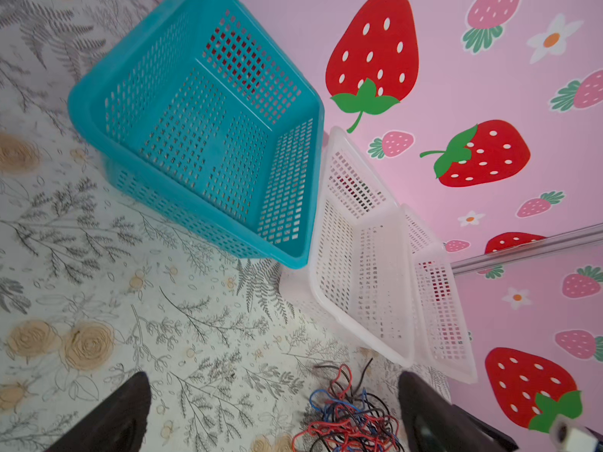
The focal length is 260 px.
### If this photo were mirrored left to right, would the part of the floral-printed table cover at x=72, y=292 end up on the left half?
(A) yes
(B) no
(B)

### If the right half of the photo were blacked out, could you still see the part of the floral-printed table cover at x=72, y=292?
(A) yes
(B) no
(A)

